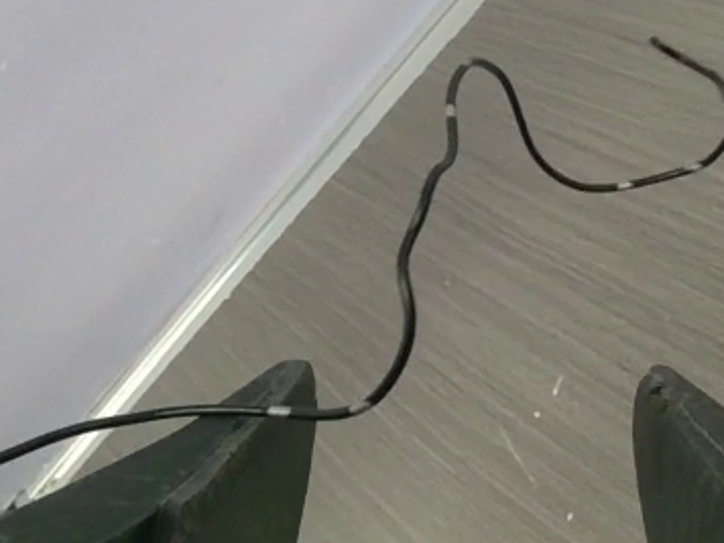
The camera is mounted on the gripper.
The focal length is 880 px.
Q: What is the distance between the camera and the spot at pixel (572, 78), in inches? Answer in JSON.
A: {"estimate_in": 21.2}
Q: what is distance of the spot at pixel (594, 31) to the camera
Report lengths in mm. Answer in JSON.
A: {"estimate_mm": 549}
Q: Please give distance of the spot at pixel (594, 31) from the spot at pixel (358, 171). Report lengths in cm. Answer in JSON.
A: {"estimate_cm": 18.0}
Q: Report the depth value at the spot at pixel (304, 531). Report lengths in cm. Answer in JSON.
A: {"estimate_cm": 47.0}
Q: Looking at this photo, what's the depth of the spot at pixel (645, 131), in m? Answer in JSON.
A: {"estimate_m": 0.485}
